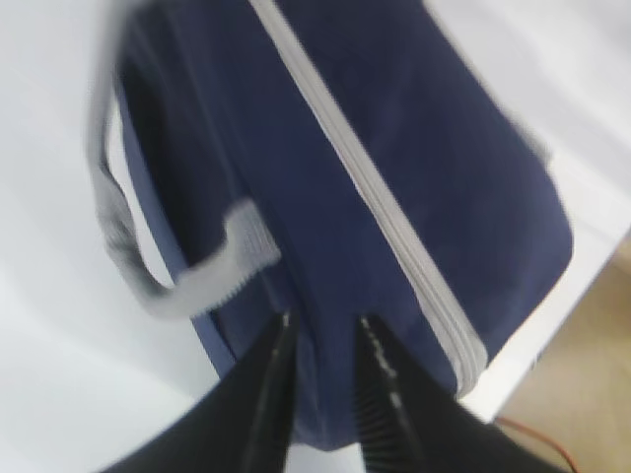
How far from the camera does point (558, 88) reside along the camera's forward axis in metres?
0.511

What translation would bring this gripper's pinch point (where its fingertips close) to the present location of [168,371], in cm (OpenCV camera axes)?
(-10.4, 6.8, 21.6)

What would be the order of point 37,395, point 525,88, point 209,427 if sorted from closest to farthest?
point 209,427
point 37,395
point 525,88

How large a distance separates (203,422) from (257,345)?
2.6 centimetres

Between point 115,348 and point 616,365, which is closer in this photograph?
point 115,348

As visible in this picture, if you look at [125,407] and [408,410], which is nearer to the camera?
[408,410]

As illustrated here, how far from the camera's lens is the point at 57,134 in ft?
1.234

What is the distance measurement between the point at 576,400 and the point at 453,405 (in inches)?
51.49

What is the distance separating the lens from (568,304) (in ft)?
1.372

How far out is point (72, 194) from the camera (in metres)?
0.363

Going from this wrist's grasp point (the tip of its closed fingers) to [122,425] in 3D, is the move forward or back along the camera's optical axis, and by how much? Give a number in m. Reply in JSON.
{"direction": "forward", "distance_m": 0.199}

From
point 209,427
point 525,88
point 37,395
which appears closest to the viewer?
point 209,427

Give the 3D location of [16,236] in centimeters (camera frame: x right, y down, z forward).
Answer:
(-21.2, 1.1, 34.7)

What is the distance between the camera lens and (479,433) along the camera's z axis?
70 mm

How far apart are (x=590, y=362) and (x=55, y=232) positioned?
1256 millimetres

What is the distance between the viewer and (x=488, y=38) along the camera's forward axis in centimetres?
51.6

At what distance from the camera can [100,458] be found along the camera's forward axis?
31.1cm

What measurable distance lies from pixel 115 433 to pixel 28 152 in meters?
0.213

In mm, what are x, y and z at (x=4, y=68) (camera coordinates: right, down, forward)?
(-247, -121, 388)

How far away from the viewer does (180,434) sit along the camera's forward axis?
0.228 feet

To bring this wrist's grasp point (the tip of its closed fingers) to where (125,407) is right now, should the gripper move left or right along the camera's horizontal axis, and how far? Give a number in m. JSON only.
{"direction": "left", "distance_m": 0.128}

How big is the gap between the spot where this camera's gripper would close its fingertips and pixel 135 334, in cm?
25.7

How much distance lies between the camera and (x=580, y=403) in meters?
1.171

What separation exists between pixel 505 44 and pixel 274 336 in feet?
1.678

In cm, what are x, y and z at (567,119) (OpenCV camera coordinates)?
(25.6, -10.2, 49.7)

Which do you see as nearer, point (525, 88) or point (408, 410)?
point (408, 410)
